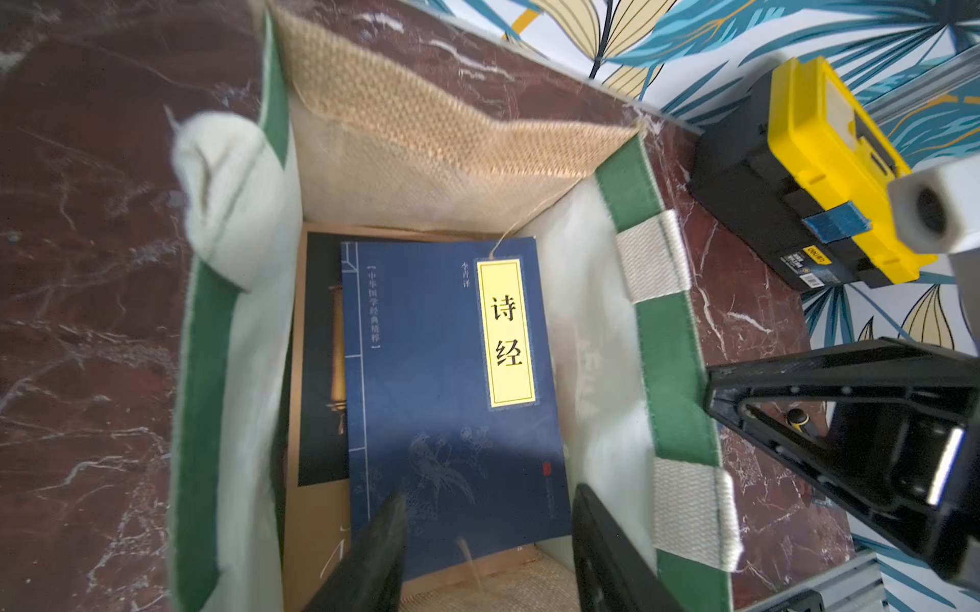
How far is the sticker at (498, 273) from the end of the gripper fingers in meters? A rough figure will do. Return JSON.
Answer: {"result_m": 0.16}
